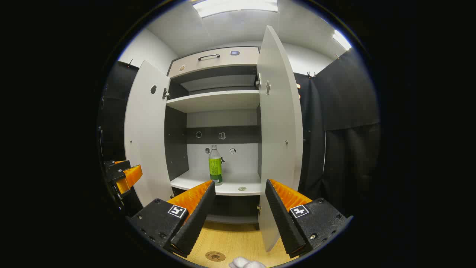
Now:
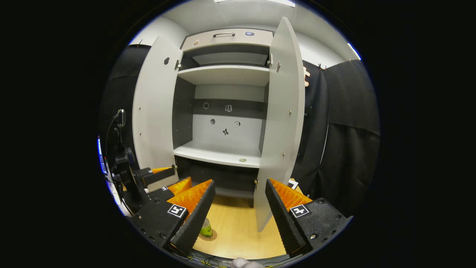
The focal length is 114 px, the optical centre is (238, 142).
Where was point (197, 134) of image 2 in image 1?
[193, 165]
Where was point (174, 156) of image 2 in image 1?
[172, 187]
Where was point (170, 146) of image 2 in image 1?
[167, 177]
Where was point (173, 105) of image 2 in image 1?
[165, 135]
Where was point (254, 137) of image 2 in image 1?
[252, 163]
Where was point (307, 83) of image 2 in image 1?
[299, 96]
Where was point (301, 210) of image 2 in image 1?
on the gripper
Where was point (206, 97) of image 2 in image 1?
[199, 126]
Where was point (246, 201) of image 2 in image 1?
[251, 226]
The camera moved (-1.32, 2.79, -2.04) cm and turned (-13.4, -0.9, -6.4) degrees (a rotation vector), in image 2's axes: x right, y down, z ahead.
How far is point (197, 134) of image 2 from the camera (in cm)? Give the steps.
Match in image 1: (193, 165)
Lens distortion: too large to triangulate
Depth ≈ 74.0 cm
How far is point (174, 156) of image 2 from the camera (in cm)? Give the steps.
Match in image 1: (172, 187)
Lens distortion: too large to triangulate
Depth ≈ 52.5 cm
